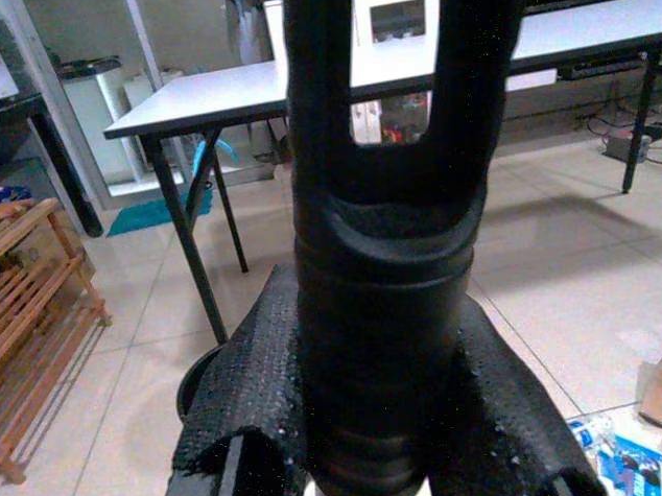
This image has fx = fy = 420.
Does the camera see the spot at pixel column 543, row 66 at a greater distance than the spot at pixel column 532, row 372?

yes

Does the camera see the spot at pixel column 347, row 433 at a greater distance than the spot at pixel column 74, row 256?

no

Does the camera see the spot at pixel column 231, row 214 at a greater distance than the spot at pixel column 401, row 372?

yes

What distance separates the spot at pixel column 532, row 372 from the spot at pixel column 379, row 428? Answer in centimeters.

2.5

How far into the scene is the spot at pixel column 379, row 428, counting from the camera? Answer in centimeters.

6.3

